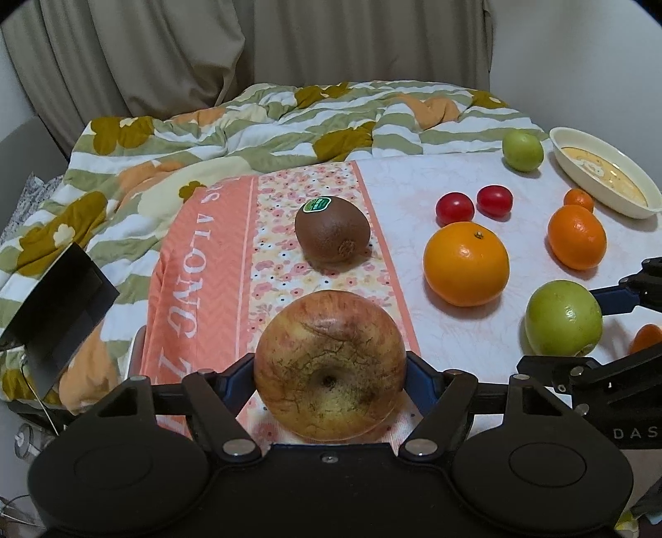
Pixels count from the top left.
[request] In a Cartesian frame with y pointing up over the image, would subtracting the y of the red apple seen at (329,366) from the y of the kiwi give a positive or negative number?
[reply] positive
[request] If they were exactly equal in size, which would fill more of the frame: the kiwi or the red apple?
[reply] the red apple
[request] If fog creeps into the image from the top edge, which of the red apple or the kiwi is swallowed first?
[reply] the kiwi
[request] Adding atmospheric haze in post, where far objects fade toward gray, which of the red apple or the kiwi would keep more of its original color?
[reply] the red apple
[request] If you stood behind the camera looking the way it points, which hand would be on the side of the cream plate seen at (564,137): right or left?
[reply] right
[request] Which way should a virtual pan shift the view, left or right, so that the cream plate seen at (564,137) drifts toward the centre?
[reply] right
